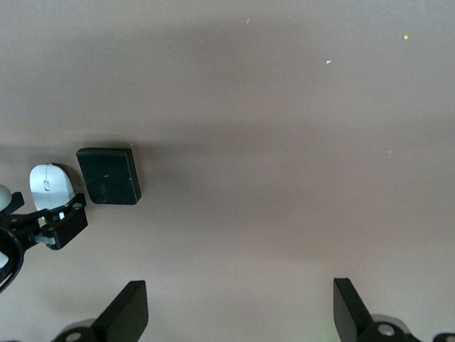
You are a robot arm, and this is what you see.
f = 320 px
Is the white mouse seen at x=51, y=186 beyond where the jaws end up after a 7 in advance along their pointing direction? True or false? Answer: true
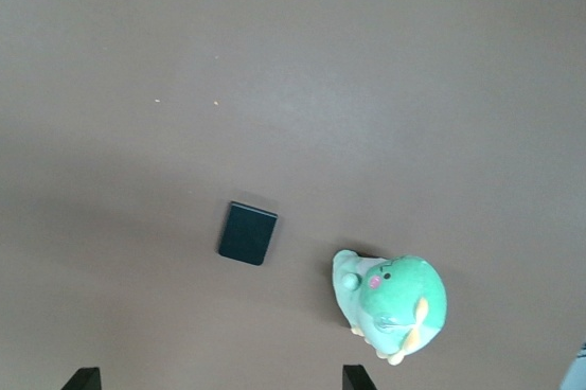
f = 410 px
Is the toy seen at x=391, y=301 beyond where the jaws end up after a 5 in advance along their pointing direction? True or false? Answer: true
